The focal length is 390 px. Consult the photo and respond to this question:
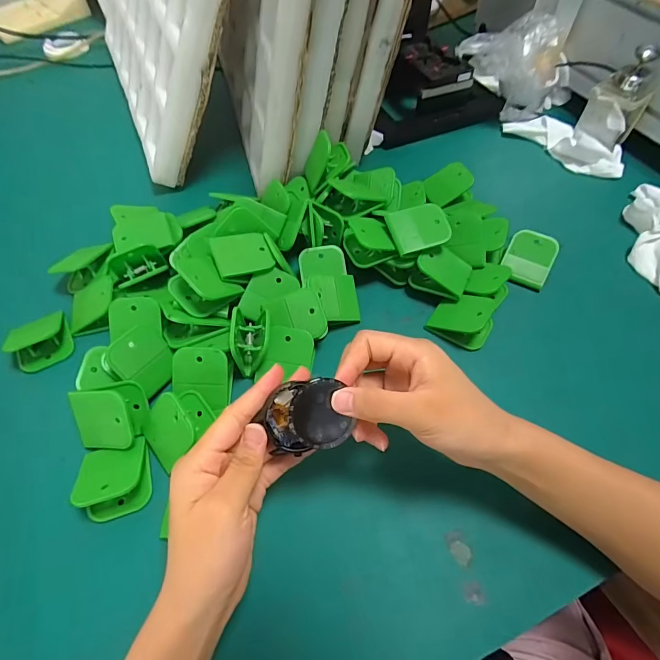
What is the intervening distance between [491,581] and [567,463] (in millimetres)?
106

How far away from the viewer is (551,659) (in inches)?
14.96

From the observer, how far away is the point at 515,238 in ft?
1.372

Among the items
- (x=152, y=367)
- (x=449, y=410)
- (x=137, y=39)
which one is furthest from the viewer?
(x=137, y=39)

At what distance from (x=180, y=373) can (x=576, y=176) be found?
0.527 metres

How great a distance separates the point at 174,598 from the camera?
20.5 centimetres

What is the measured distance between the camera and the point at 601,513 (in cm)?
24.2

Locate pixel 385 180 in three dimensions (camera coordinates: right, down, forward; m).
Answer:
(0.060, -0.164, 0.436)

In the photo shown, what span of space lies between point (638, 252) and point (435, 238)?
23.1cm

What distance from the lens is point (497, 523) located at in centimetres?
29.6

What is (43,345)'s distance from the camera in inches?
14.76

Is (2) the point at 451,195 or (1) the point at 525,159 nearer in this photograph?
(2) the point at 451,195

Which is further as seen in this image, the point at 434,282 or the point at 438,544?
the point at 434,282

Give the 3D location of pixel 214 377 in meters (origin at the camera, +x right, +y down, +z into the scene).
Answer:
(-0.098, 0.040, 0.334)

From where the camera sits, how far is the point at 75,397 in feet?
1.022

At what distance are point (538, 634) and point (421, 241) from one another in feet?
1.333

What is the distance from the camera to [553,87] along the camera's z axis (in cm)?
57.5

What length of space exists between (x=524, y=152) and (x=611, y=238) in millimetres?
179

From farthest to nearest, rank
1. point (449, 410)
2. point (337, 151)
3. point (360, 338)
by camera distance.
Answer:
1. point (337, 151)
2. point (360, 338)
3. point (449, 410)

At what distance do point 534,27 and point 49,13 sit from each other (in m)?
0.859

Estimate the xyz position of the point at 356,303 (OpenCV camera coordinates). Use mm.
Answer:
(26, -26, 391)

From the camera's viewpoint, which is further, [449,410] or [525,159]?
[525,159]

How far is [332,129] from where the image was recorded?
46.5 cm
